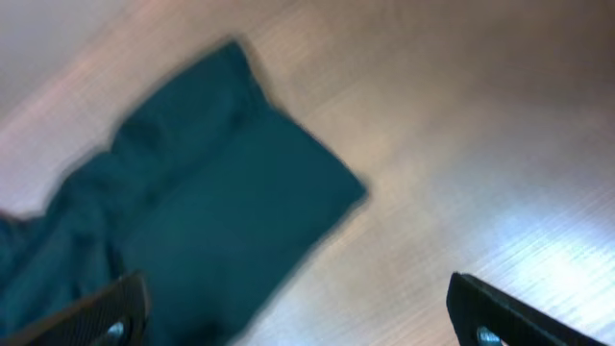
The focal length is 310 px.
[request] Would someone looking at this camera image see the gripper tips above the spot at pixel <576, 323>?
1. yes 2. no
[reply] 1.
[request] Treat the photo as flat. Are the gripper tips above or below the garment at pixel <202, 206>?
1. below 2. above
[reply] 1.
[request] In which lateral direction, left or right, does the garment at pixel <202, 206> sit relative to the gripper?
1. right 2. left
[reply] 2.
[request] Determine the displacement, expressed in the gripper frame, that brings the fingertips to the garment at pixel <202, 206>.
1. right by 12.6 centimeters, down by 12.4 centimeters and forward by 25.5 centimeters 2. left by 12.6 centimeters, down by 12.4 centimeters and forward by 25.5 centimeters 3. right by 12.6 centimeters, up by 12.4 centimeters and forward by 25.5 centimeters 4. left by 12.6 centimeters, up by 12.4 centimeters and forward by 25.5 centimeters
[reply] 2.
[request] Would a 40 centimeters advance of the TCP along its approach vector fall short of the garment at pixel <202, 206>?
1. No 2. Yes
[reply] 1.
